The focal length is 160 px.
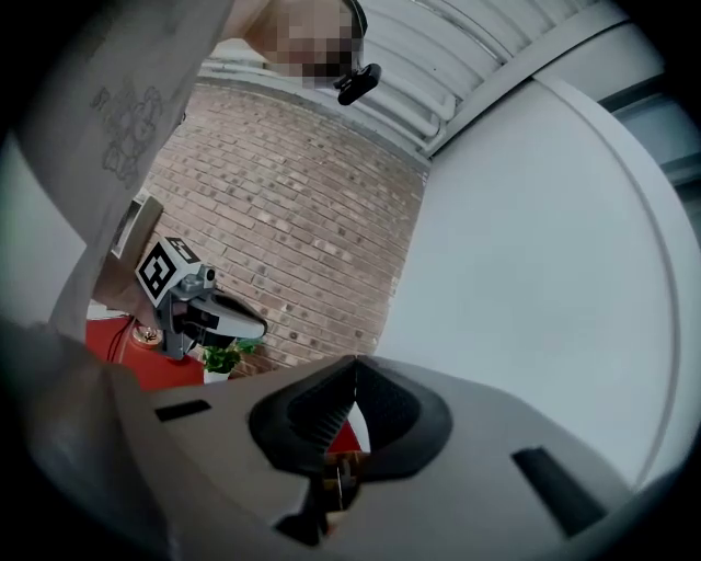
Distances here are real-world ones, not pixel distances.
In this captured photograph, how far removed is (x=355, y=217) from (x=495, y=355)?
89.3 cm

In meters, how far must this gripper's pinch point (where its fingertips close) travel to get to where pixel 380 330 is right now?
0.860

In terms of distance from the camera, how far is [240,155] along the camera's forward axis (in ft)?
2.392

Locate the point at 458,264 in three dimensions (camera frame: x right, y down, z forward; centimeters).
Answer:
(42.0, -5.0, 61.0)

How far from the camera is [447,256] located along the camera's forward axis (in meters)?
0.684

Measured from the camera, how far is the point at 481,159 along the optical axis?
65.8 cm

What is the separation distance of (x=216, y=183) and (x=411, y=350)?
50.87 inches

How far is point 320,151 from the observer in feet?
2.945

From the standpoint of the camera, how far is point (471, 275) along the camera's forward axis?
1.739 ft

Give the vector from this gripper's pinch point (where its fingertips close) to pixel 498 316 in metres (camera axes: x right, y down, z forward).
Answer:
(0.420, 0.060, 0.275)

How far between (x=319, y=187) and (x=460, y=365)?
1.046m

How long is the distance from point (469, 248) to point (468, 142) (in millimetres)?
881

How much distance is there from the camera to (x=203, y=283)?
20.1 cm

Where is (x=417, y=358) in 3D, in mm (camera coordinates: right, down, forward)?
(247, 323, 592)

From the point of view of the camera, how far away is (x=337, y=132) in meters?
0.958

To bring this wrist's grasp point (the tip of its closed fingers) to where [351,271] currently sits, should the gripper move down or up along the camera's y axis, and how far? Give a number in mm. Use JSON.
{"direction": "up", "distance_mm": 84}

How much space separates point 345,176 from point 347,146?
28.1cm

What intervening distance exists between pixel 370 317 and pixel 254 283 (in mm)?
626

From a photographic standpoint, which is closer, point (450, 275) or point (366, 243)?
point (450, 275)

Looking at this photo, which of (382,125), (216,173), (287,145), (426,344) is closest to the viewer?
(426,344)

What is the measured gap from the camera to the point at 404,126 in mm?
947

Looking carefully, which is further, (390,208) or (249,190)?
(390,208)

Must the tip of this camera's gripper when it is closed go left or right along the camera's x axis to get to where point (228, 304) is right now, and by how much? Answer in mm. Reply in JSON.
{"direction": "left", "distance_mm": 183}

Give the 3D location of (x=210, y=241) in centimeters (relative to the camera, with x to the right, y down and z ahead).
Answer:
(-71.4, -17.5, 66.1)

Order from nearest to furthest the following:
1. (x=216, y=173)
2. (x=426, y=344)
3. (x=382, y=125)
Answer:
(x=426, y=344)
(x=216, y=173)
(x=382, y=125)

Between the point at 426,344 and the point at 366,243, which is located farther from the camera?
the point at 366,243

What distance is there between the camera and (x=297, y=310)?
2.554 feet
